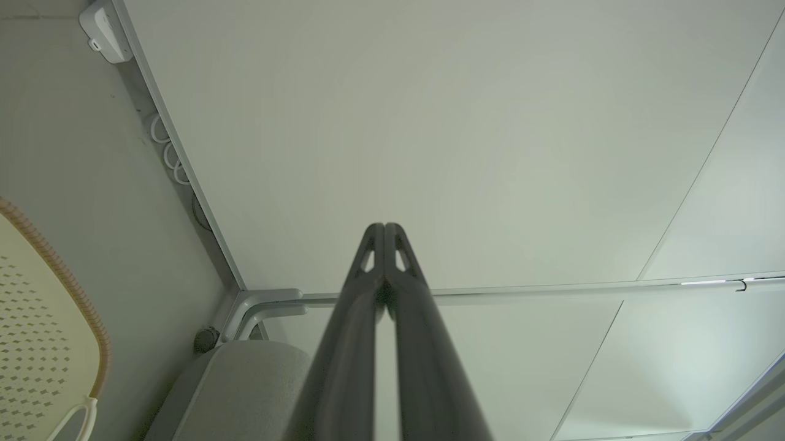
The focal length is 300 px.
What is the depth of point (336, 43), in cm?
53.2
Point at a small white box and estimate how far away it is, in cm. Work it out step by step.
Location: (99, 20)
Edge pixels: (90, 39), (121, 26)
Size in pixels = sqrt((121 - 90)**2 + (39 - 26)**2) = 34 px
Real size ~ 5.7 cm
Depth = focal length * real size / size in pixels = 300 * 5.7 / 34 = 50.3 cm
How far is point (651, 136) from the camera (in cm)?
62.9
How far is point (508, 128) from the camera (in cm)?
62.1
